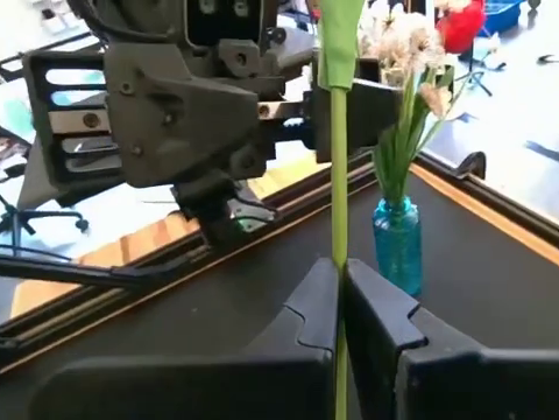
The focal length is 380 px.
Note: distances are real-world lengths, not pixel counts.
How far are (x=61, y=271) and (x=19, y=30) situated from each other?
2521mm

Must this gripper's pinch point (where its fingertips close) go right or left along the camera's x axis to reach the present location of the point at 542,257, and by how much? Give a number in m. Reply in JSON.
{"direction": "right", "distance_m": 0.313}

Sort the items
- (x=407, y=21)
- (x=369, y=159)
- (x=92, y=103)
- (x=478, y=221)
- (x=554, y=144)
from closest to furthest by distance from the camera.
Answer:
1. (x=92, y=103)
2. (x=407, y=21)
3. (x=478, y=221)
4. (x=369, y=159)
5. (x=554, y=144)

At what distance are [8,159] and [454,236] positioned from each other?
223.4cm

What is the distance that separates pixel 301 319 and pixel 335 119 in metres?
0.054

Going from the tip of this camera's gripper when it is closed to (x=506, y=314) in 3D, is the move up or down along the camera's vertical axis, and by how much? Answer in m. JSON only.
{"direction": "down", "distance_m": 0.100}

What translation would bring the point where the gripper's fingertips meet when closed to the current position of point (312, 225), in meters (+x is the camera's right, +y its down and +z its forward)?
(0.036, 0.007, 0.508)

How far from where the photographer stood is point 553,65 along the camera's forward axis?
2.613 m

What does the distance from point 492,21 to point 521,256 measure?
11.710 feet

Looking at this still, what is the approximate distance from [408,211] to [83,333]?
48.6 cm

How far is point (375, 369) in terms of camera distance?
73mm

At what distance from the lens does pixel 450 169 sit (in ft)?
1.982

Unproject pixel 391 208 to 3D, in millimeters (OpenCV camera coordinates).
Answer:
(122, -2, 401)

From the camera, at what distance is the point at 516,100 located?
93.32 inches

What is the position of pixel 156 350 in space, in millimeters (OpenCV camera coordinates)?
(-159, 183, 505)

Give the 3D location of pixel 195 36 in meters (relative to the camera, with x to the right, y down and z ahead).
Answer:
(-0.043, -0.089, 0.199)

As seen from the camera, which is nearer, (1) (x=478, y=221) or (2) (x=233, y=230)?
(1) (x=478, y=221)

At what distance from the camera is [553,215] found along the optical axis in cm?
158.4

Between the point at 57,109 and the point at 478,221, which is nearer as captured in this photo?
the point at 57,109

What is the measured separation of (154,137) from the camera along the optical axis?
0.156 metres

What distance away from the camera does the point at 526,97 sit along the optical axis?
93.44 inches

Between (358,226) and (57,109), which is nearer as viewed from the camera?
(57,109)

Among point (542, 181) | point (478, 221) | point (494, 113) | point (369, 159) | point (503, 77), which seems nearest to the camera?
point (478, 221)

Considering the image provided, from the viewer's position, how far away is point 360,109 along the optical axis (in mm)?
158

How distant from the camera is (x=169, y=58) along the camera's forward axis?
0.154 metres

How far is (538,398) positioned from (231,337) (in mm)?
485

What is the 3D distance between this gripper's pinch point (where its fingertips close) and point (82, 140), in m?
0.134
